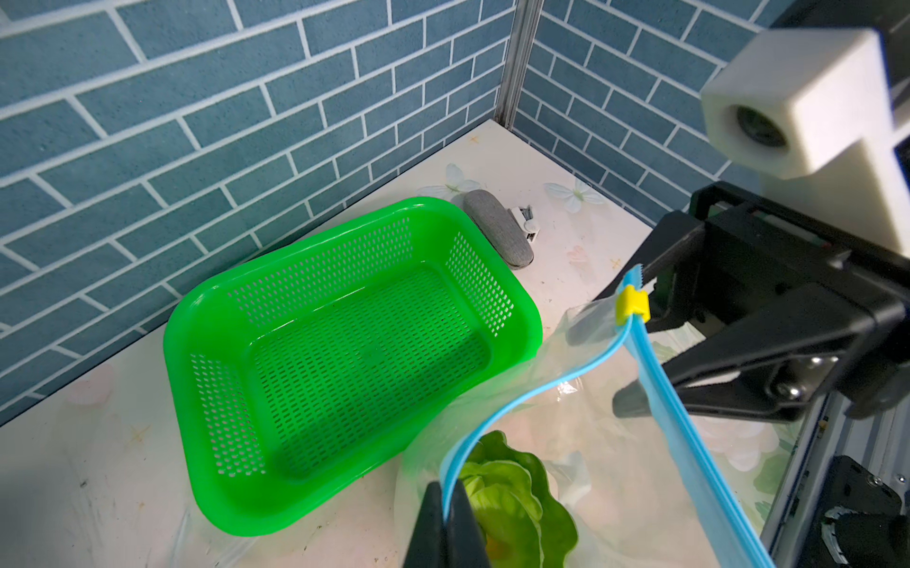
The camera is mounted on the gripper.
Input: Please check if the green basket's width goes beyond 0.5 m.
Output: No
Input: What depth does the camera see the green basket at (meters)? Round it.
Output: 0.43
